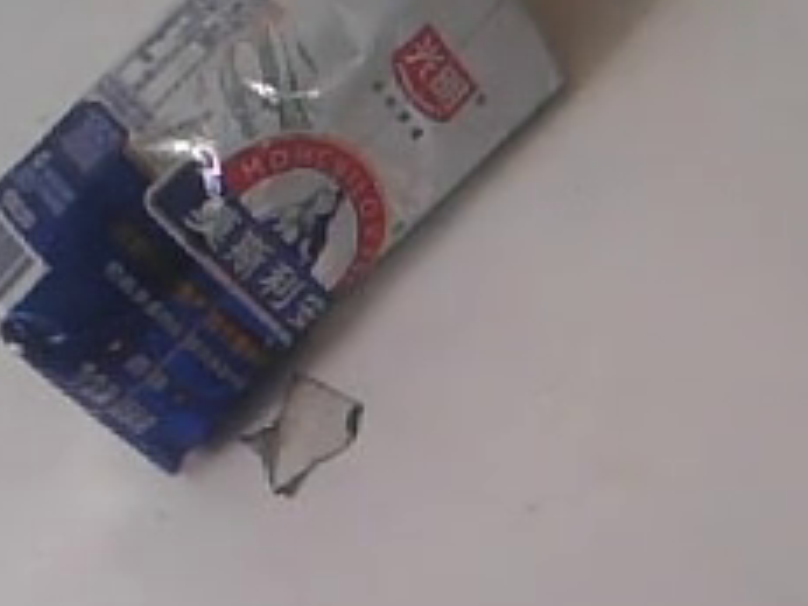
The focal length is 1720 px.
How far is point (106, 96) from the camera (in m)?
0.273
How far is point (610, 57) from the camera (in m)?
0.295
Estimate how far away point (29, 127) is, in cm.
37.4
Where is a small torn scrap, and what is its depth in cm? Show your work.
Position in the image: (320, 425)
Endpoints: (264, 472), (343, 393)
Span in the image = sqrt((343 - 264)**2 + (472 - 393)**2) = 112 px
Actual span ~ 1.9 cm
Distance from the camera = focal length * actual span / span in the image = 1720 * 1.9 / 112 = 29.2 cm
